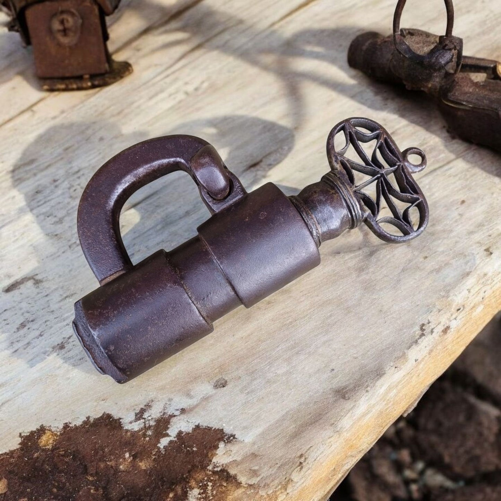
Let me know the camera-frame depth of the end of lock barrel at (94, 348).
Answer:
The depth is 33.2 centimeters.
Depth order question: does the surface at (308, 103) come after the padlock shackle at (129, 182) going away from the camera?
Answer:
Yes.
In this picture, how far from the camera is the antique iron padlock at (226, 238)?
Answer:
About 33.5 centimeters.
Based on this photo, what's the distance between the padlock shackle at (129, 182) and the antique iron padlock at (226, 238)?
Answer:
5.0 centimeters
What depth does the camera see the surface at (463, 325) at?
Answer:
Close to 37.6 centimeters.
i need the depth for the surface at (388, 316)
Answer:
It's roughly 37.1 centimeters from the lens.
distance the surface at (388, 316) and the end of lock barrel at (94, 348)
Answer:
Around 13.0 centimeters, point to point.
